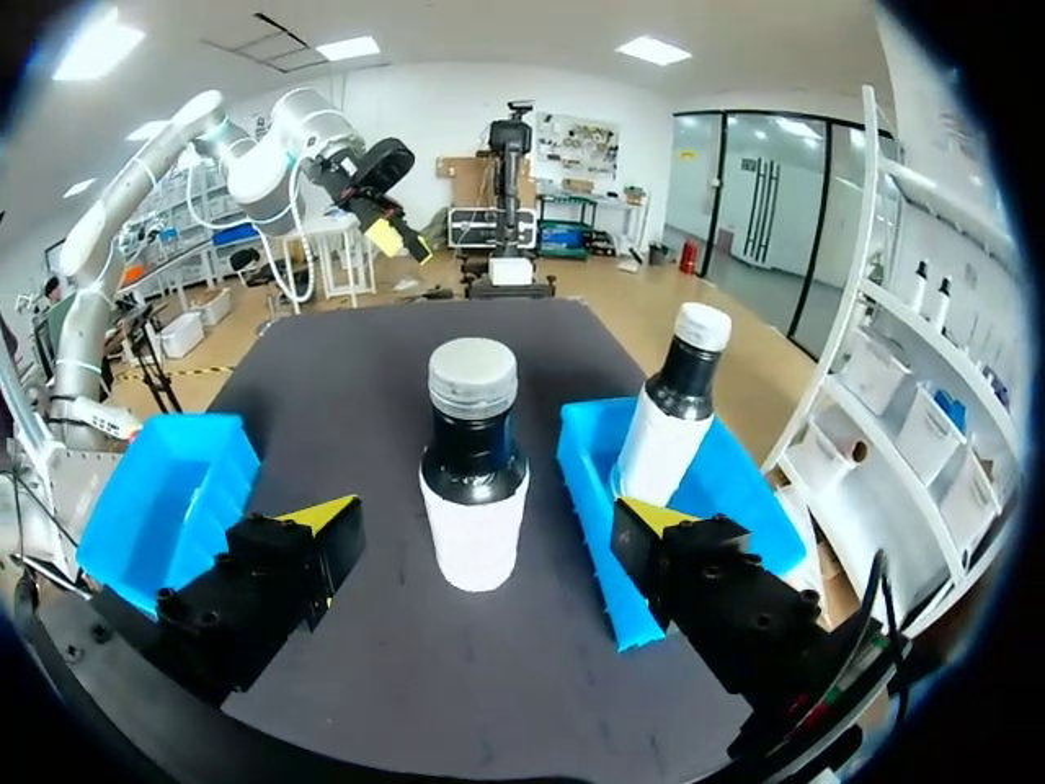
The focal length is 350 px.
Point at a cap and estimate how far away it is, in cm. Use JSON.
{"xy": [474, 371], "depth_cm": 14.5}
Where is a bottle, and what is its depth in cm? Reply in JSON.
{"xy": [474, 464], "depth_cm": 16.4}
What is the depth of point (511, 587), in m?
0.24
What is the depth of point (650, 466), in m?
0.25
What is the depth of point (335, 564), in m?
0.08
